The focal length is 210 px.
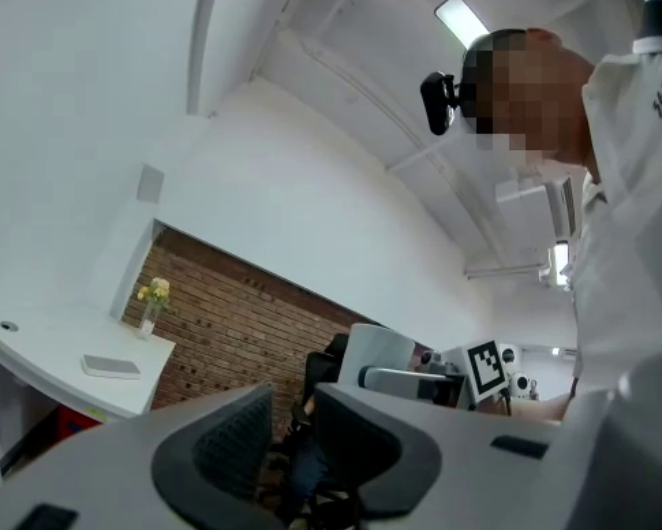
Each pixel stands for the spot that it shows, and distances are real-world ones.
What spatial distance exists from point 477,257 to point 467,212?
3.585ft

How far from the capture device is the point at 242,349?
123.0cm

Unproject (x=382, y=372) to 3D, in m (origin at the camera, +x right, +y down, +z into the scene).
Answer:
(0.052, 0.099, 0.179)

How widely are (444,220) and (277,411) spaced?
2.910m

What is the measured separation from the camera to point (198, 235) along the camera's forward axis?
1.063 m

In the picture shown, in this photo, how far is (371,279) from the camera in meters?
1.811

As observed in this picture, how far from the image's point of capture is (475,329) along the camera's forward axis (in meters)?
3.200

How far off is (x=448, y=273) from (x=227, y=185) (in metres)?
2.760

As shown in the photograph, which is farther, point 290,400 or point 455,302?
point 455,302

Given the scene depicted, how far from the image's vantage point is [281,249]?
1367 mm

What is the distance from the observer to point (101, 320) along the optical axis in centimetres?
57.2

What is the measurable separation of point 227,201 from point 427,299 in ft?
7.363

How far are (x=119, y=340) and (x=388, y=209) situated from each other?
7.425ft

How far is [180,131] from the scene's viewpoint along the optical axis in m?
0.891

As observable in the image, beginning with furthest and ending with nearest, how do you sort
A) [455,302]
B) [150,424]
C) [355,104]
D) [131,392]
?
[455,302]
[355,104]
[131,392]
[150,424]

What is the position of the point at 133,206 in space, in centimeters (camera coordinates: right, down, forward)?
(-105.9, -36.5, 80.7)

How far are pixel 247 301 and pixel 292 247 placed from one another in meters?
0.487

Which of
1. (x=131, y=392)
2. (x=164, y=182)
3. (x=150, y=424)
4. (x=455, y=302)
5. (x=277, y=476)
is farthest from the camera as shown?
(x=455, y=302)

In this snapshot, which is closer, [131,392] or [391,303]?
[131,392]

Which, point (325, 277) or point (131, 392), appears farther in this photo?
point (325, 277)

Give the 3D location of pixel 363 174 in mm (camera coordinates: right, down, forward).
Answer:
(328, -871, 1952)

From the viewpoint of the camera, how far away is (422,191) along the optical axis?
93.43 inches

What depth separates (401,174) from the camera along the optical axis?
7.318 feet
